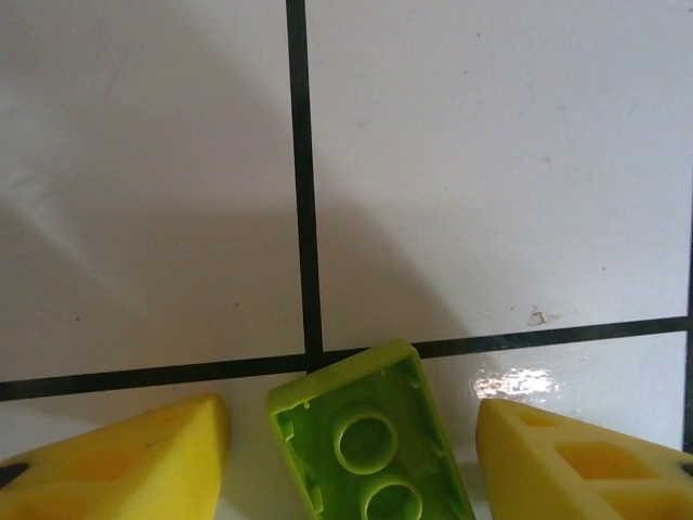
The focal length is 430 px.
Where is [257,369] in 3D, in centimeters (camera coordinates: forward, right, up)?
(9.4, -1.9, -2.4)

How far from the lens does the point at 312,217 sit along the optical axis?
9.2 cm

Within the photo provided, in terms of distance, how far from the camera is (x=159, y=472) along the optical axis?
0.063 m

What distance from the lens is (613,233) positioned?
0.104 meters

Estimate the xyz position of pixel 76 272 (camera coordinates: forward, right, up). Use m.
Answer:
(0.086, -0.054, -0.002)

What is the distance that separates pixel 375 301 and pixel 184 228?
4.4 centimetres

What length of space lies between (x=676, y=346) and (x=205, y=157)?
4.94 inches

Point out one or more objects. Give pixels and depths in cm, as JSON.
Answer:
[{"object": "green brick", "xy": [368, 444], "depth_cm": 9.1}]

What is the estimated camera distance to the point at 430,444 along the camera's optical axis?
94 millimetres

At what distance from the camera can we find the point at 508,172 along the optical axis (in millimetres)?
98

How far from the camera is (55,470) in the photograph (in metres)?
0.063

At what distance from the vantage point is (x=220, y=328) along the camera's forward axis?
9.1cm

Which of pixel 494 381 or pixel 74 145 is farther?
pixel 494 381

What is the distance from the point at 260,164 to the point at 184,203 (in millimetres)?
17

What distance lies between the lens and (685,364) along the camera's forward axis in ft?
0.368
